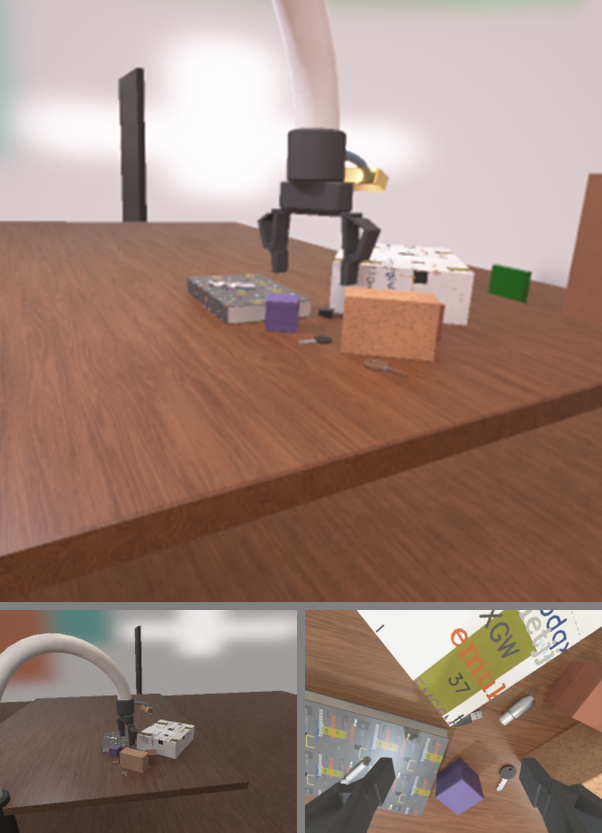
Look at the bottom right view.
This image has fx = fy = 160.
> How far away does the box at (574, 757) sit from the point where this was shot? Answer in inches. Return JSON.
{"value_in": 6.4}
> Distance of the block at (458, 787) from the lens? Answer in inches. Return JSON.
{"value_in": 6.7}
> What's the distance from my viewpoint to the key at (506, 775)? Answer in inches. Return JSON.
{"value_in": 8.4}
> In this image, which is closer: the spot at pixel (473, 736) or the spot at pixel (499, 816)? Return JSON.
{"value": "spot at pixel (473, 736)"}
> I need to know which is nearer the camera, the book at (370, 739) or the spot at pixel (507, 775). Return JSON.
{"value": "book at (370, 739)"}
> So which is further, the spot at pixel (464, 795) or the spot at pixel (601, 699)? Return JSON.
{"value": "spot at pixel (464, 795)"}
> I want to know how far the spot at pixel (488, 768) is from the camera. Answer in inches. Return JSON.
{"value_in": 8.3}
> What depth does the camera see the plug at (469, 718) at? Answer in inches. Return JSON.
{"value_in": 6.6}
